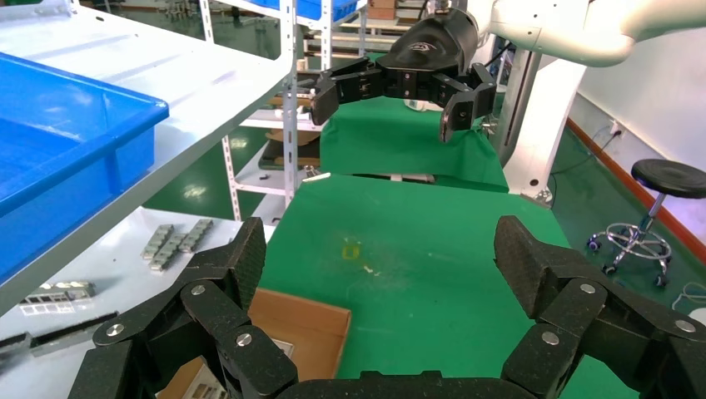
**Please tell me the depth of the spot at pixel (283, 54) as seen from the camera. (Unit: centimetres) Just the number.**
71.9

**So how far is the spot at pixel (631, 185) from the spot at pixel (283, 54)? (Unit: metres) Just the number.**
2.972

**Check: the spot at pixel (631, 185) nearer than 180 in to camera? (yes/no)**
yes

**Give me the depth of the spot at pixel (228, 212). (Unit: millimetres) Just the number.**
2142

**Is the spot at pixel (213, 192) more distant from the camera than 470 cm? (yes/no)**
no

